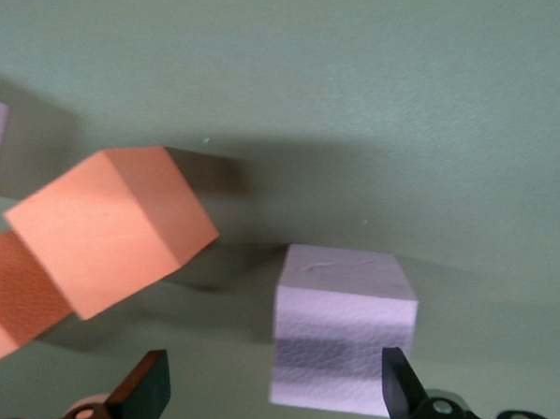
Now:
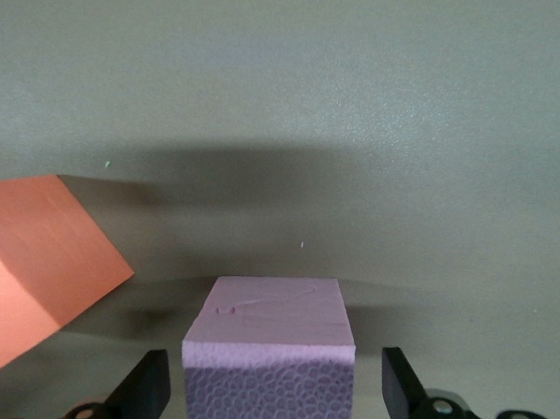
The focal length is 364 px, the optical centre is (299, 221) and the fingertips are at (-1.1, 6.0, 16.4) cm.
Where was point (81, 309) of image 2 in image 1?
[189, 256]
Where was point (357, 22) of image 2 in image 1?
[433, 31]
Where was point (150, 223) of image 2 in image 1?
[236, 193]
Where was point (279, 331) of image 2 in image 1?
[353, 286]
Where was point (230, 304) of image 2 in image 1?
[308, 264]
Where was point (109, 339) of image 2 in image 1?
[190, 289]
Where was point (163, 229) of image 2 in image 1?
[246, 200]
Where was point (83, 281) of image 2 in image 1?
[189, 235]
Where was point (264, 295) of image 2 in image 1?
[334, 260]
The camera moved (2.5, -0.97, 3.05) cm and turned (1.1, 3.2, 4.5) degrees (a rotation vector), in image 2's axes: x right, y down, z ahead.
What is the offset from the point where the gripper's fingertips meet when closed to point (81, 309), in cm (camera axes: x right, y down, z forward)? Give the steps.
In image 1: (189, 256)
Lens distortion: small
With the camera's turn undone = (189, 256) rotated by (-1.1, -3.2, -4.5) degrees = (170, 273)
Shift in x = 170 − 81 = 89 px
Pixels from centre = 170 − 299 = -129 px
Depth = (focal length × move right − pixels from centre × move ahead) ÷ shift = (364 × 2.5 − (-129) × 3.05) ÷ 89 = (910 − (-393.45)) ÷ 89 = 1303.45 ÷ 89 = 14.6 cm
Right of the camera ≈ -8.9 cm
Down from the camera ≈ 3.6 cm
Offset = (right, down, depth) − fingertips = (-8.9, 3.6, 14.6) − (-1.1, 6.0, 16.4) = (-7.8, -2.4, -1.8) cm
Would the fingertips close on that exact spot? no
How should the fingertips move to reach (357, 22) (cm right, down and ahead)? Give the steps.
In image 1: (433, 31)
Lens distortion: small
With the camera's turn undone = (433, 31) rotated by (-1.1, -3.2, -4.5) degrees = (395, 34)
Shift in x = 395 − 357 = 38 px
Pixels from centre = 395 − 299 = 96 px
Depth = (focal length × move right − pixels from centre × move ahead) ÷ shift = (364 × 2.5 − 96 × 3.05) ÷ 38 = (910 − 292.8) ÷ 38 = 617.2 ÷ 38 = 16.2 cm
Right of the camera = (x − centre x) × depth ÷ focal length = (357 − 299) × 16.2 ÷ 364 = 2.6 cm
Down from the camera = (y − centre y) × depth ÷ focal length = (22 − 221) × 16.2 ÷ 364 = -8.9 cm
Offset = (right, down, depth) − fingertips = (2.6, -8.9, 16.2) − (-1.1, 6.0, 16.4) = (3.7, -14.9, -0.2) cm
Would the fingertips close on that exact spot? no
